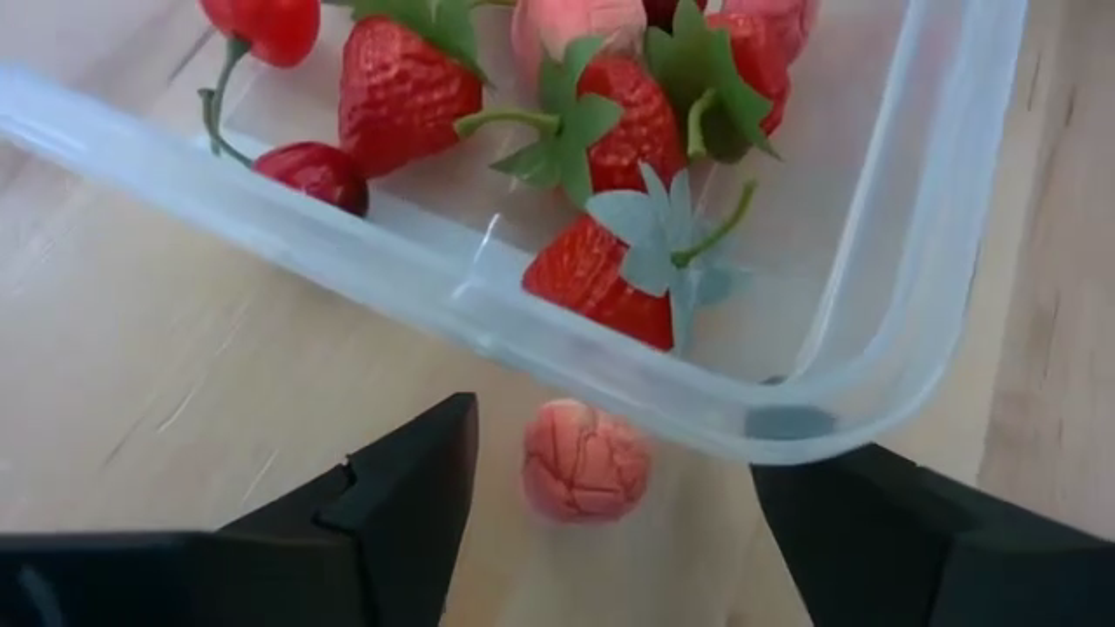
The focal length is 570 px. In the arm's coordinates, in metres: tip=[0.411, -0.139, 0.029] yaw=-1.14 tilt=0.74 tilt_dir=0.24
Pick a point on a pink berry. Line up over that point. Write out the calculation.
Pink berry: at (586, 460)
Spot straight below the gripper: (614, 417)
Error right in the picture: about -0.006 m
Error up in the picture: about -0.008 m
Picture right, in the arm's axes = (cos(yaw), sin(yaw)) = (cos(-1.14), sin(-1.14)) = (0.418, -0.909)
Picture up, in the arm's axes = (-sin(yaw), cos(yaw)) = (0.909, 0.418)
Move = error right * picture right + error up * picture up = -0.006 * (0.418, -0.909) + (-0.008) * (0.909, 0.418) = (-0.010, 0.002) m
Target = tip + move = (0.411, -0.139) + (-0.010, 0.002) = (0.401, -0.137) m
Length of the move = sqrt((-0.010)^2 + 0.002^2) = 0.010 m
Lined up before moving (within 0.02 m)? 0.010 < 0.02, so yes
